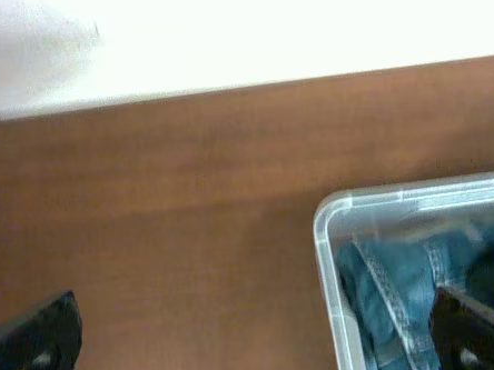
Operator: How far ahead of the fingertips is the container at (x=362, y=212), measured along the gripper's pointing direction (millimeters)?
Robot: 200 mm.
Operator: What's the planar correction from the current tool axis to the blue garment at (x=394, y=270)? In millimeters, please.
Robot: 119 mm right, then 135 mm down.
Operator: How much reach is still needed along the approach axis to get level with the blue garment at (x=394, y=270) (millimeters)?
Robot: 175 mm.
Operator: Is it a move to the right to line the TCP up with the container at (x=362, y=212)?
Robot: Yep.
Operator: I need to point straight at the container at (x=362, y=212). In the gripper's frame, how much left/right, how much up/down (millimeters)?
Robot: 92 mm right, then 91 mm down.
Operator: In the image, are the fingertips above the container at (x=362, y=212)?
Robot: Nope.
